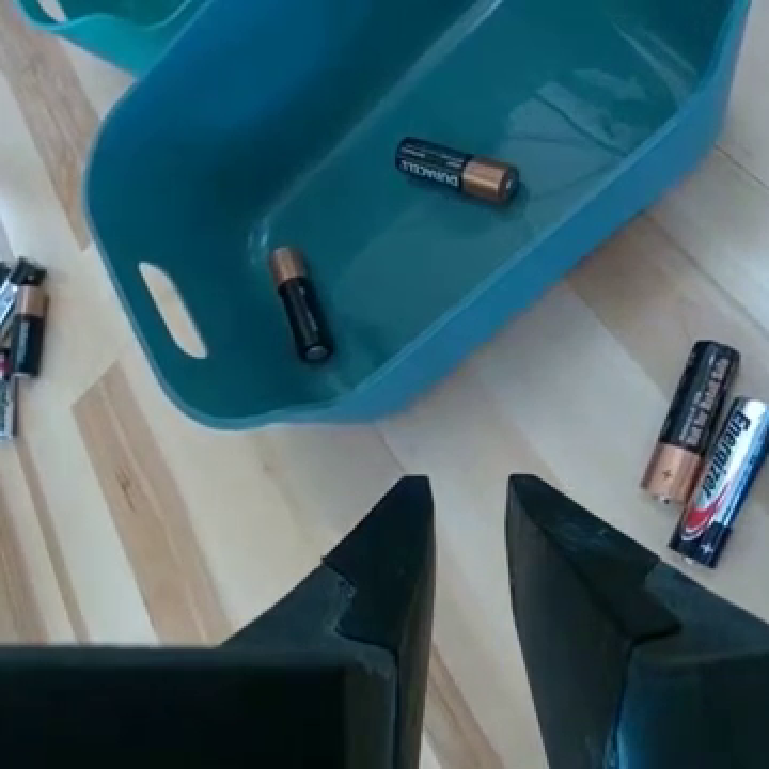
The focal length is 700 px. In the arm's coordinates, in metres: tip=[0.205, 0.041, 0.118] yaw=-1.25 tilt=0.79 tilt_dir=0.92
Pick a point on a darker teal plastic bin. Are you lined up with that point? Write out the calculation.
Darker teal plastic bin: pixel (571, 86)
Spot straight below the gripper: (635, 545)
Error right in the picture ≈ -0.007 m
Error up in the picture ≈ 0.165 m
Picture right, in the arm's axes = (cos(yaw), sin(yaw)) = (cos(-1.25), sin(-1.25)) = (0.315, -0.949)
Picture up, in the arm's axes = (-sin(yaw), cos(yaw)) = (0.949, 0.315)
Move = error right × picture right + error up × picture up = -0.007 × (0.315, -0.949) + 0.165 × (0.949, 0.315) = (0.154, 0.059) m
Target = tip + move = (0.205, 0.041) + (0.154, 0.059) = (0.359, 0.100) m
Distance to move = √(0.154² + 0.059²) = 0.165 m
Lined up (within 0.02 m)? 0.165 ≥ 0.02, so no
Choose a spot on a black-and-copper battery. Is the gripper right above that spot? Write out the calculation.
Black-and-copper battery: pixel (714, 362)
Spot straight below the gripper: (635, 545)
Error right in the picture ≈ 0.030 m
Error up in the picture ≈ 0.051 m
Picture right, in the arm's axes = (cos(yaw), sin(yaw)) = (cos(-1.25), sin(-1.25)) = (0.315, -0.949)
Picture up, in the arm's axes = (-sin(yaw), cos(yaw)) = (0.949, 0.315)
Move = error right × picture right + error up × picture up = 0.030 × (0.315, -0.949) + 0.051 × (0.949, 0.315) = (0.058, -0.012) m
Target = tip + move = (0.205, 0.041) + (0.058, -0.012) = (0.263, 0.029) m
Distance to move = √(0.058² + (-0.012)²) = 0.059 m
Lined up (within 0.02 m)? 0.059 ≥ 0.02, so no
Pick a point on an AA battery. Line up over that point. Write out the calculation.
AA battery: pixel (1, 385)
Spot straight below the gripper: (635, 545)
Error right in the picture ≈ -0.314 m
Error up in the picture ≈ 0.088 m
Picture right, in the arm's axes = (cos(yaw), sin(yaw)) = (cos(-1.25), sin(-1.25)) = (0.315, -0.949)
Picture up, in the arm's axes = (-sin(yaw), cos(yaw)) = (0.949, 0.315)
Move = error right × picture right + error up × picture up = -0.314 × (0.315, -0.949) + 0.088 × (0.949, 0.315) = (-0.015, 0.326) m
Target = tip + move = (0.205, 0.041) + (-0.015, 0.326) = (0.190, 0.367) m
Distance to move = √((-0.015)² + 0.326²) = 0.326 m
Lined up before the move (within 0.02 m)? 0.326 ≥ 0.02, so no
